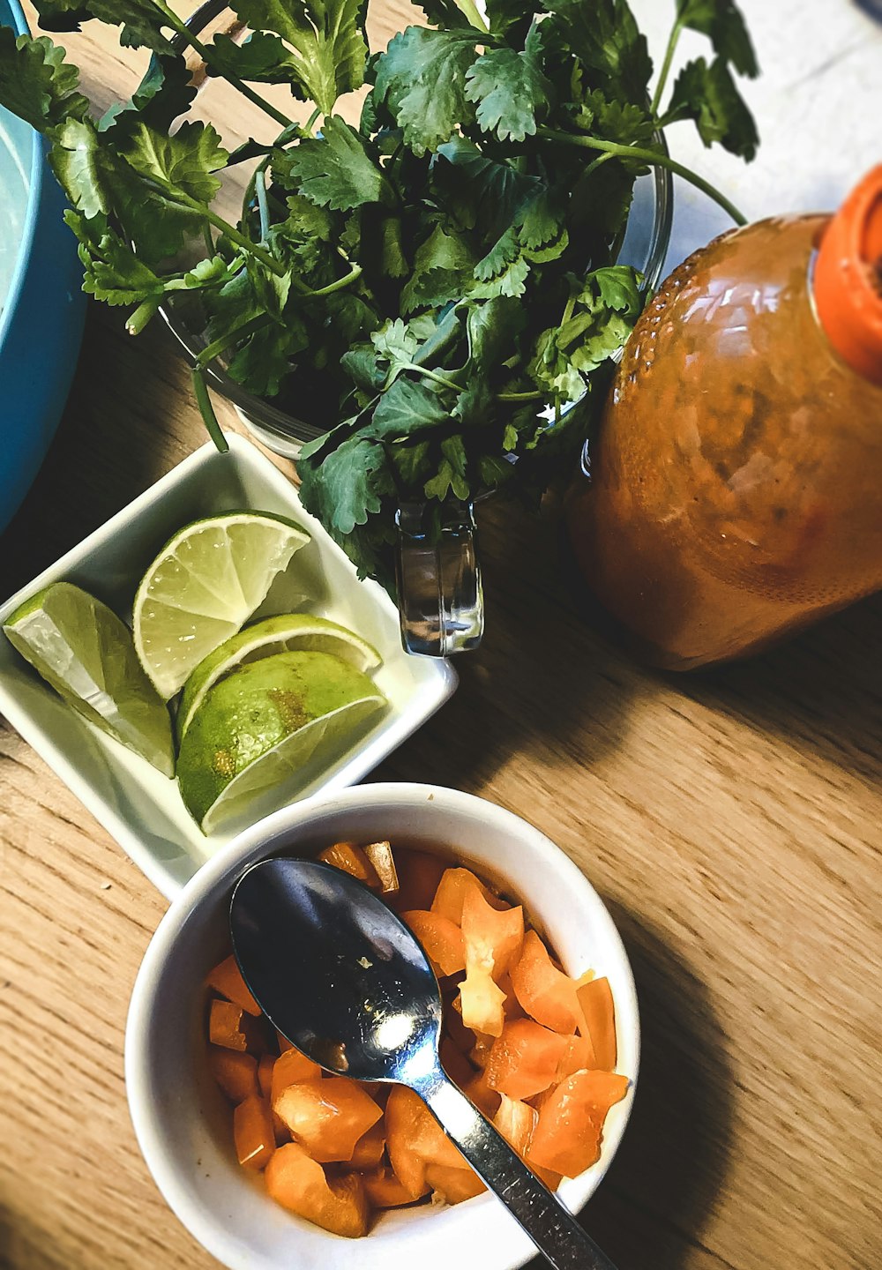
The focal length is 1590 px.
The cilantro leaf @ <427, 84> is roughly 0.9 in across.
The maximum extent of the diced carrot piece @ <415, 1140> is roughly 0.9 in.
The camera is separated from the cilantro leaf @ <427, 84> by 11.8 in.
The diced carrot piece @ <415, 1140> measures 0.5 in across.
